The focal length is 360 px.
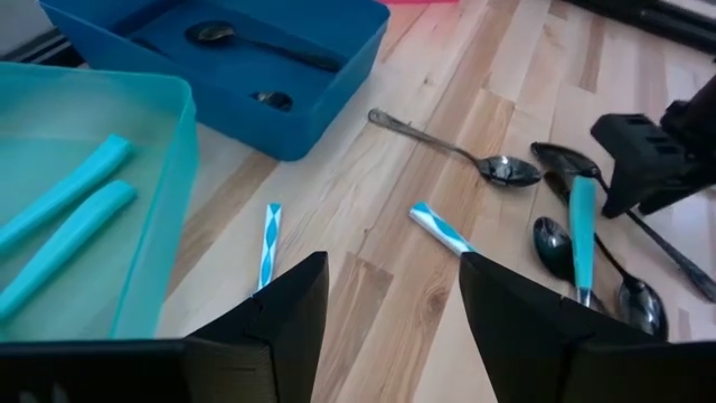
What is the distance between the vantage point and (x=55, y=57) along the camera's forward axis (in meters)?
0.335

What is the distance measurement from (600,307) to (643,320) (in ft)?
0.098

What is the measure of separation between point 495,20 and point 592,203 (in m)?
0.319

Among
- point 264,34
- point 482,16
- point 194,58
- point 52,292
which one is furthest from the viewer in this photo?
point 482,16

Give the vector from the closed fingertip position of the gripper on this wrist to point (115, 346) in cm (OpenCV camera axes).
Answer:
(-3.4, -0.5, -7.4)

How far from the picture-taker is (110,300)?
237 mm

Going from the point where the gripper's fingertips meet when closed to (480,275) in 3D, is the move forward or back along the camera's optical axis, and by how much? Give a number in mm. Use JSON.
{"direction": "back", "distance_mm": 19}

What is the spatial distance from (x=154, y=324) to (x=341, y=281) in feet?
0.411

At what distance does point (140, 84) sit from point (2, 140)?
0.134 m

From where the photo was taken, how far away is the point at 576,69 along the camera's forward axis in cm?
46.7

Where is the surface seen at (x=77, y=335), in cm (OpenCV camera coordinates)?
(-17.7, 8.1, 22.3)

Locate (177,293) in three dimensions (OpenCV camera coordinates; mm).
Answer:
(-126, 61, 246)

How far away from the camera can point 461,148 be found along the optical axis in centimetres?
36.0

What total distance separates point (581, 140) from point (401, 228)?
245mm

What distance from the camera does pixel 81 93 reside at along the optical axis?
270mm

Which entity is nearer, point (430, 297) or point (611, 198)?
point (430, 297)

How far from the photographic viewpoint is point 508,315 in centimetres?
7.7

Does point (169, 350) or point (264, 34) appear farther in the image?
point (264, 34)

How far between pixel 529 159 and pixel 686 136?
0.123 m

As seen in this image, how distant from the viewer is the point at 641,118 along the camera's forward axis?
0.271 meters

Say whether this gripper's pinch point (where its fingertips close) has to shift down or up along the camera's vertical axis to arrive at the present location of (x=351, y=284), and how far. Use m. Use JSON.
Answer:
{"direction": "down", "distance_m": 0.040}

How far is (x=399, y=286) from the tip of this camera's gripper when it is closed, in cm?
16.9

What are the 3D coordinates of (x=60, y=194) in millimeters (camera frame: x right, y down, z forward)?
(-217, -8, 258)

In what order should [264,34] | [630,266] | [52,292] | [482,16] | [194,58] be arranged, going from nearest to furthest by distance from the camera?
[52,292], [630,266], [194,58], [264,34], [482,16]

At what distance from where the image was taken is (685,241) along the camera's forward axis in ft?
1.099

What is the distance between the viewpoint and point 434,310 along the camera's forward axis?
0.872 ft

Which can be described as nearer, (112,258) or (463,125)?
(112,258)
